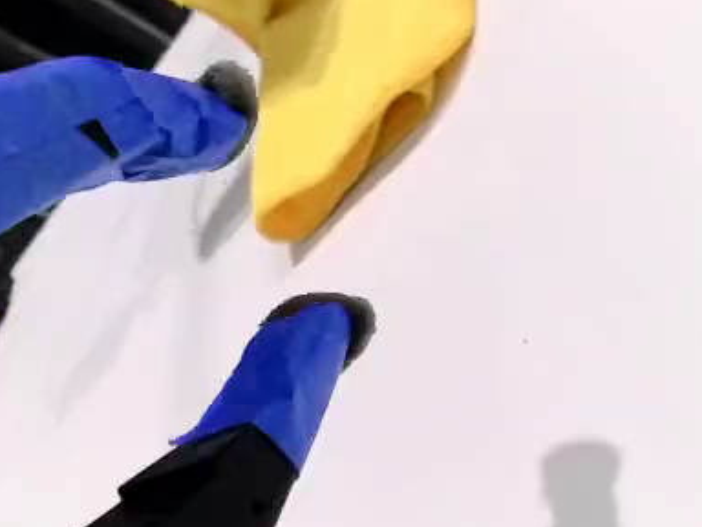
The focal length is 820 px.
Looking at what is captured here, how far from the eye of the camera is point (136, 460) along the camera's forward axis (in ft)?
1.09

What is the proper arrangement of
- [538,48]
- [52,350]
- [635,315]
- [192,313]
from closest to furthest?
1. [635,315]
2. [538,48]
3. [192,313]
4. [52,350]

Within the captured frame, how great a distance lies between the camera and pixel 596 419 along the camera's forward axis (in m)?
0.16

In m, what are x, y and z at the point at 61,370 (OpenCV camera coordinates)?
(-0.153, 0.056, 0.455)

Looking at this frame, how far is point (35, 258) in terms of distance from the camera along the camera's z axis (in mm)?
621

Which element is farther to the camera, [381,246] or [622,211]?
[381,246]

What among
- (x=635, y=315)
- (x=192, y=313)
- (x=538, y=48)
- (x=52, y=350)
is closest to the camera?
(x=635, y=315)

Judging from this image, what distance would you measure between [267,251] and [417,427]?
12.9cm

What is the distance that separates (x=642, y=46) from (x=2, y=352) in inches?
20.05

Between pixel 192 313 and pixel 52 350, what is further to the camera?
pixel 52 350

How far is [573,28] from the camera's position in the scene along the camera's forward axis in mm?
214

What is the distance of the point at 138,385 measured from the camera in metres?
0.36

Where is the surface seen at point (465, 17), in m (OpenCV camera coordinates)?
(0.035, -0.076, 0.252)

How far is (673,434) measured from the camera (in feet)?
0.48

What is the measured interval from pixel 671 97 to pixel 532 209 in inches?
1.65

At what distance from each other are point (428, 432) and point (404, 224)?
0.225 feet

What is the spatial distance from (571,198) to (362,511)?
92mm

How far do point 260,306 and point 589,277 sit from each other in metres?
0.15

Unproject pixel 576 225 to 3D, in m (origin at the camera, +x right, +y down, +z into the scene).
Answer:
(0.051, -0.008, 0.185)

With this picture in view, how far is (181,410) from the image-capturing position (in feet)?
1.04

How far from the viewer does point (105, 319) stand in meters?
0.43

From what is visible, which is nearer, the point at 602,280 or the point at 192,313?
the point at 602,280

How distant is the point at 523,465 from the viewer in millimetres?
171
